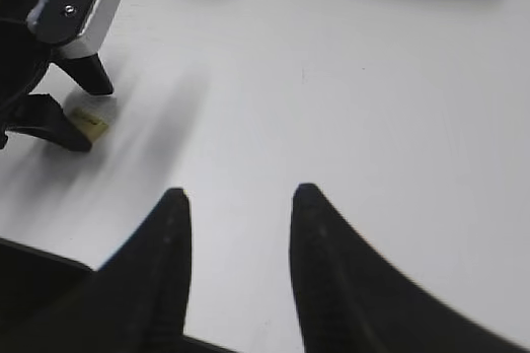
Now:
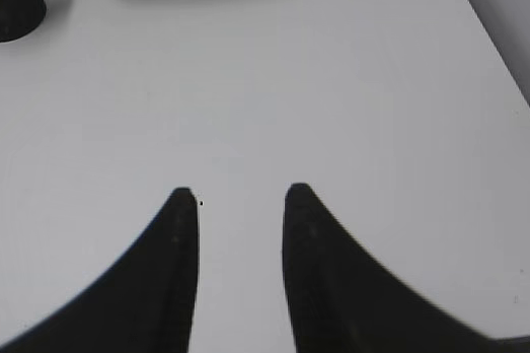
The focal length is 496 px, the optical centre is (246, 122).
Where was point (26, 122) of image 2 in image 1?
[185, 65]
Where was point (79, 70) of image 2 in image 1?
[245, 32]
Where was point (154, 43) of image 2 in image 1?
[323, 26]
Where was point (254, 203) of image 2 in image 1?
[376, 220]
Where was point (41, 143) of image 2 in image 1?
[191, 89]
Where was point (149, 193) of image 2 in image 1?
[274, 171]
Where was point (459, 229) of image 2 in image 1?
out of view
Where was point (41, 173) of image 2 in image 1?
[183, 117]
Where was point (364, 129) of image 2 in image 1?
[523, 187]
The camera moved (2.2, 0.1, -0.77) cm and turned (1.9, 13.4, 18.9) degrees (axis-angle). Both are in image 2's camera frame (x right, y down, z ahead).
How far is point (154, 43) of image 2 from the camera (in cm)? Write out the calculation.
In image 1: (323, 26)
Lens distortion: small
Corrected for the turn = (323, 26) rotated by (-1.9, -13.4, -18.9) degrees = (176, 42)
Disparity in x = 176 - 154 = 22 px
Pixels from centre = 176 - 246 = -70 px
Depth = (focal length × move right - pixels from centre × move ahead) / disparity = (496 × 2.2 - (-70) × (-0.77)) / 22 = (1091.2 - 53.9) / 22 = 1037.3 / 22 = 47.1 cm
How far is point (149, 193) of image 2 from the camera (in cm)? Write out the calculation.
In image 1: (274, 171)
Lens distortion: small
Corrected for the turn = (274, 171) rotated by (-1.9, -13.4, -18.9) degrees = (177, 195)
Disparity in x = 177 - 149 = 28 px
Pixels from centre = 177 - 246 = -69 px
Depth = (focal length × move right - pixels from centre × move ahead) / disparity = (496 × 2.2 - (-69) × (-0.77)) / 28 = (1091.2 - 53.13) / 28 = 1038.07 / 28 = 37.1 cm
